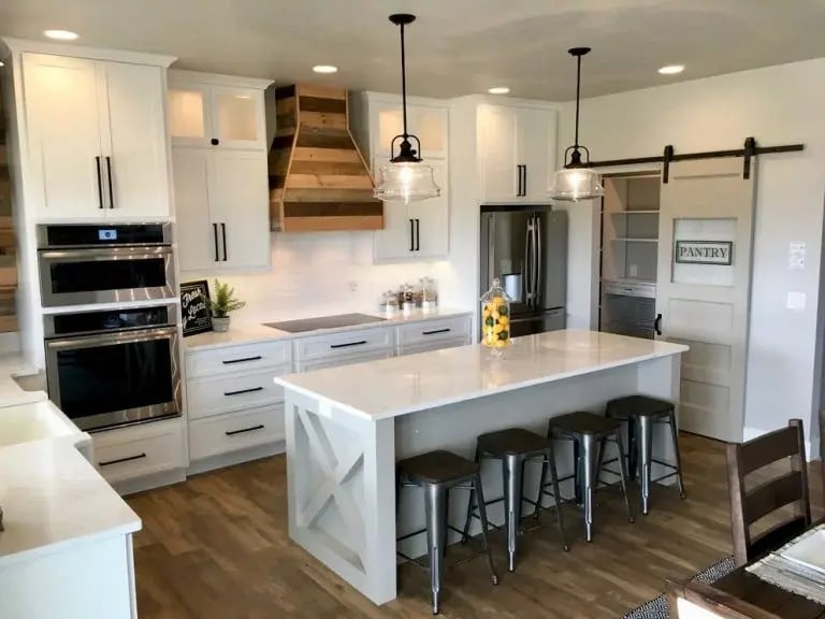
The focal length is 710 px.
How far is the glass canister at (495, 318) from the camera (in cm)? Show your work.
Edges: (496, 278), (496, 349)
Real size ≈ 38.6 cm
Size in the image = 349 − 278 = 71 px
Depth = focal length × real size ÷ size in the image = 710 × 38.6 ÷ 71 = 386.0 cm
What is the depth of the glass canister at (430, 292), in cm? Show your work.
Edges: (429, 277), (430, 308)
Real size ≈ 27.4 cm
Size in the image = √((430 − 429)² + (308 − 277)²) = 31 px
Depth = focal length × real size ÷ size in the image = 710 × 27.4 ÷ 31 = 627.5 cm
